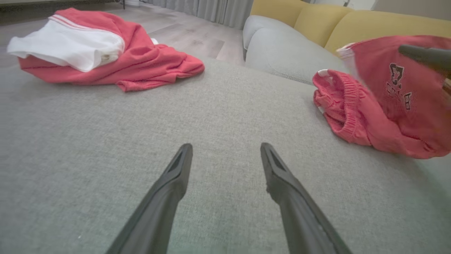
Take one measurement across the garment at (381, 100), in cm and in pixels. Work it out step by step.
Real size ≈ 15.4 cm
Edges: (381, 37), (381, 150)
Apparent size = 150 − 37 = 113 px
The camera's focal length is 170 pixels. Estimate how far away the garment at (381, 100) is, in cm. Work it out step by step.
Depth = focal length × real size ÷ apparent size = 170 × 15.4 ÷ 113 = 23.2 cm
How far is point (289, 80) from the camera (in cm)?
38.0
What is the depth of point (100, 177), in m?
0.129
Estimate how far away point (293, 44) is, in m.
0.909
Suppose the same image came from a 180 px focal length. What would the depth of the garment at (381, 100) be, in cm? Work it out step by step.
Depth = focal length × real size ÷ apparent size = 180 × 15.4 ÷ 113 = 24.5 cm
